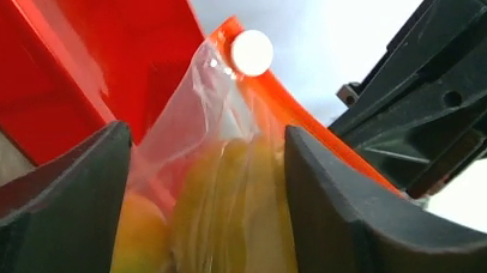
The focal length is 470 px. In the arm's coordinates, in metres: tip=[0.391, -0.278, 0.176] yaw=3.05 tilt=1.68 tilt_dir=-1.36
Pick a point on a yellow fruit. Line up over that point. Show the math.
Yellow fruit: at (233, 238)
Going straight down, the gripper lands at: (195, 136)
Gap right in the picture ≈ 0.018 m
Gap up in the picture ≈ -0.029 m
Picture right, in the arm's axes = (cos(yaw), sin(yaw)) = (cos(3.05), sin(3.05)) = (-0.996, 0.091)
Picture up, in the arm's axes = (-sin(yaw), cos(yaw)) = (-0.091, -0.996)
Move = gap right · picture right + gap up · picture up = 0.018 · (-0.996, 0.091) + (-0.029) · (-0.091, -0.996) = (-0.015, 0.031) m
New position = tip + move = (0.391, -0.278) + (-0.015, 0.031) = (0.376, -0.247) m
Length of the move = √((-0.015)² + 0.031²) = 0.034 m
Lined up before the move (within 0.02 m)? 0.034 ≥ 0.02, so no
